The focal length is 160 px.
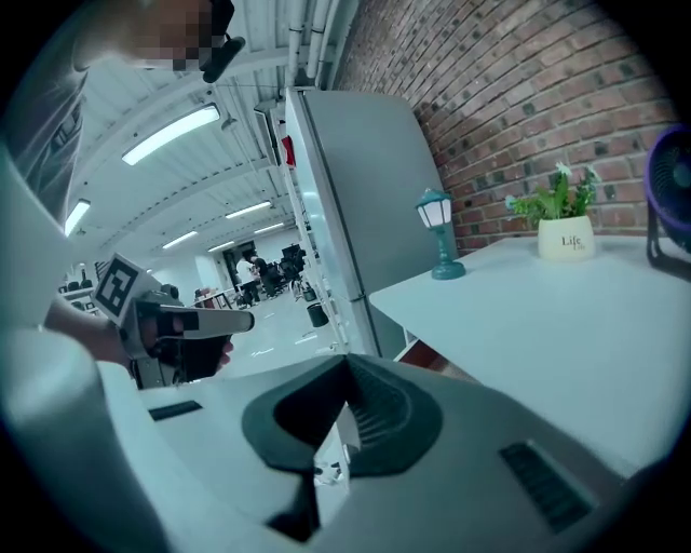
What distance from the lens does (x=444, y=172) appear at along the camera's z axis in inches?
24.01

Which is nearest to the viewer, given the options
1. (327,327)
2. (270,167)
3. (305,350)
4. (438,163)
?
(438,163)

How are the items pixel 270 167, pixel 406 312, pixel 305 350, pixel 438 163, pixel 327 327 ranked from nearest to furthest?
pixel 406 312, pixel 438 163, pixel 305 350, pixel 327 327, pixel 270 167

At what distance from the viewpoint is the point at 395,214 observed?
1.788 ft

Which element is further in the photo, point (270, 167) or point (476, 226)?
point (270, 167)

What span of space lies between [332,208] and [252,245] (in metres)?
3.959

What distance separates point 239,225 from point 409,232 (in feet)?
13.577

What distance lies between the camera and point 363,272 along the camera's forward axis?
533 mm

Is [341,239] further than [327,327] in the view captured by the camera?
No

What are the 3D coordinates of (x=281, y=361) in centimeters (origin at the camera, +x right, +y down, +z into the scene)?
(-63.0, 85.5, 146.8)

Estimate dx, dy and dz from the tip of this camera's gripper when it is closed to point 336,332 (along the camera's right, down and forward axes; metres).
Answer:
(-0.048, 0.337, 0.988)

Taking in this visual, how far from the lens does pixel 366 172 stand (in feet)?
1.651

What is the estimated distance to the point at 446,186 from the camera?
634 millimetres

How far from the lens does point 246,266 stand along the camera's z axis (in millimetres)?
3552

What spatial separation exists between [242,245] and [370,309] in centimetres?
412.6

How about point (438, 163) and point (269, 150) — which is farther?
point (269, 150)

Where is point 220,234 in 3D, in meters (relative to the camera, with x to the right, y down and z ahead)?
(-3.018, -1.000, 3.384)

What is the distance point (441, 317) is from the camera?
0.197 meters

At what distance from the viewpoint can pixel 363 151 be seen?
0.493m

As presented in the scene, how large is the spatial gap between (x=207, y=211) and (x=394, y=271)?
14.832 feet

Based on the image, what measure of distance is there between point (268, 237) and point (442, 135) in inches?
153.49

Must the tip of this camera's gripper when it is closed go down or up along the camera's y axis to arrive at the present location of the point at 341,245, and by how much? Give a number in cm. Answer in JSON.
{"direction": "up", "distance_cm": 14.6}

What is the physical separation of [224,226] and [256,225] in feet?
2.759

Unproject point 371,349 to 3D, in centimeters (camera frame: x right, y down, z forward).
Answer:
(10.1, 26.8, 56.1)

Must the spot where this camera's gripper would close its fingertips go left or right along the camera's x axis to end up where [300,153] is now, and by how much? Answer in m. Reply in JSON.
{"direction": "left", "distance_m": 0.153}

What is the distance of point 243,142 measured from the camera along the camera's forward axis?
1846 millimetres

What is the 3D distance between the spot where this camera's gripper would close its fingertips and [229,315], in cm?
13.2
